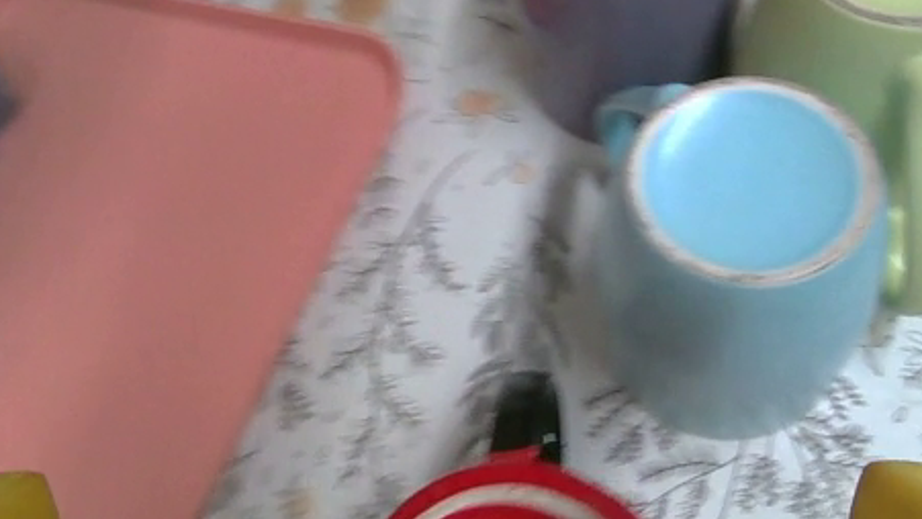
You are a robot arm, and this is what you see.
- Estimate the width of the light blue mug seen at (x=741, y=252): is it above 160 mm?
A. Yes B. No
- B
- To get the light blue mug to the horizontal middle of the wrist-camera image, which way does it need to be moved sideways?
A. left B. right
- A
